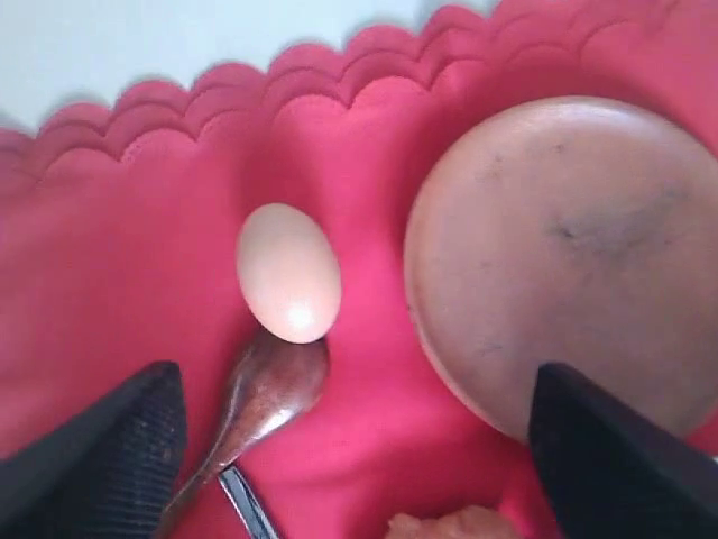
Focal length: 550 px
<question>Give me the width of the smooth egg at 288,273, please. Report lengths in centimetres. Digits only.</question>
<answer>4.1</answer>
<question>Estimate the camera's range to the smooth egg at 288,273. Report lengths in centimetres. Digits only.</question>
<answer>21.3</answer>
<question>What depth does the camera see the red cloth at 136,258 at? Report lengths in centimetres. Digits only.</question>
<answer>25.3</answer>
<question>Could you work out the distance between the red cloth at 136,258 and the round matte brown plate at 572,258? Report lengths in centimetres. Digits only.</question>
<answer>19.5</answer>
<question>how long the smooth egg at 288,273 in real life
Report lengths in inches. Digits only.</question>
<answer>2.3</answer>
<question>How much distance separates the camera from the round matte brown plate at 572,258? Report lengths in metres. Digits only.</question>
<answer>0.242</answer>
